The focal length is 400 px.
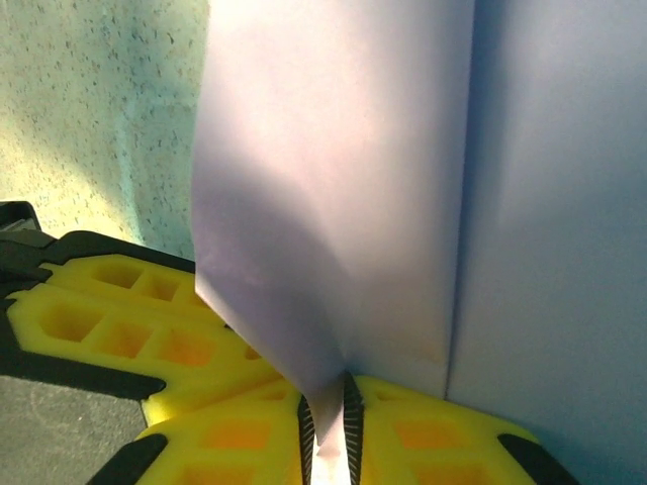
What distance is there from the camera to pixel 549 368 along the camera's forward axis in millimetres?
61

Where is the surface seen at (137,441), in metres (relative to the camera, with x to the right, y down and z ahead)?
(-0.029, 0.030, 0.061)

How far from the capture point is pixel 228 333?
0.297ft

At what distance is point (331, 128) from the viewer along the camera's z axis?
0.068 m

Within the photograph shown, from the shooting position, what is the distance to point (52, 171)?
220 mm

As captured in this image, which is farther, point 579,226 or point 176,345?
point 176,345

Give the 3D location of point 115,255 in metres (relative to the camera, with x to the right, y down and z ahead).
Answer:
(-0.055, 0.002, 0.104)

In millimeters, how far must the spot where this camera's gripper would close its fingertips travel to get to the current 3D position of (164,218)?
86

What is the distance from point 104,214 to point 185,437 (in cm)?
14.8

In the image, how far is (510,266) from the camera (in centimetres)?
6.1

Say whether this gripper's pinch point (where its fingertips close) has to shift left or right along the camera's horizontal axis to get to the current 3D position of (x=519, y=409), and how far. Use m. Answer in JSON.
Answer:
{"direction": "right", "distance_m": 0.031}

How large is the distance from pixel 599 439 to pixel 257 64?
0.084 m

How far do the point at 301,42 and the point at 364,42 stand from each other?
12mm

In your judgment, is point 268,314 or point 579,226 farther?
point 268,314

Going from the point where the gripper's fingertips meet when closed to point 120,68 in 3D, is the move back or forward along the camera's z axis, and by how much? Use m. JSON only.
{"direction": "forward", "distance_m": 0.039}

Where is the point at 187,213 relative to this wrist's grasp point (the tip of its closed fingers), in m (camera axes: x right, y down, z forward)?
(-0.045, -0.045, 0.033)

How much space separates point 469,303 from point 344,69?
1.72 inches

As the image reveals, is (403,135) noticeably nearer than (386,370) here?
Yes

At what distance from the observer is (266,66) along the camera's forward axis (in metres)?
0.072

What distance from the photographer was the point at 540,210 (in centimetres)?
5.6

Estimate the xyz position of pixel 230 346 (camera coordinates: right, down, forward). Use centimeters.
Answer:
(-2.1, 2.2, 8.7)

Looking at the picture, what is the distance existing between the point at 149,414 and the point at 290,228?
0.137ft

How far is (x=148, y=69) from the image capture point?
0.120m

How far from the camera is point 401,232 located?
0.067m
